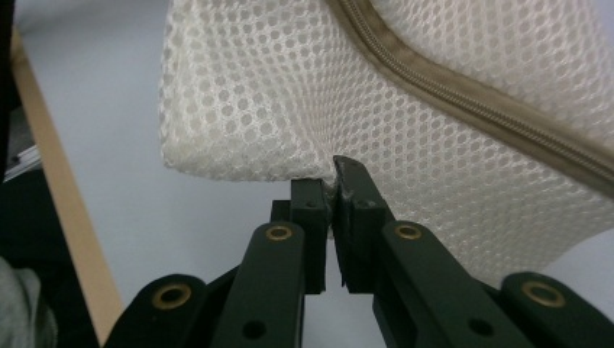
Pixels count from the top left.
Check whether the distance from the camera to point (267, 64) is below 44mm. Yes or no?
no

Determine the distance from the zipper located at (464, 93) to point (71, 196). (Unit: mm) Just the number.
260

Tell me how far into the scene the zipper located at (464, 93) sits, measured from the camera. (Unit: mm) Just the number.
147

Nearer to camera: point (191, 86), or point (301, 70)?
point (191, 86)

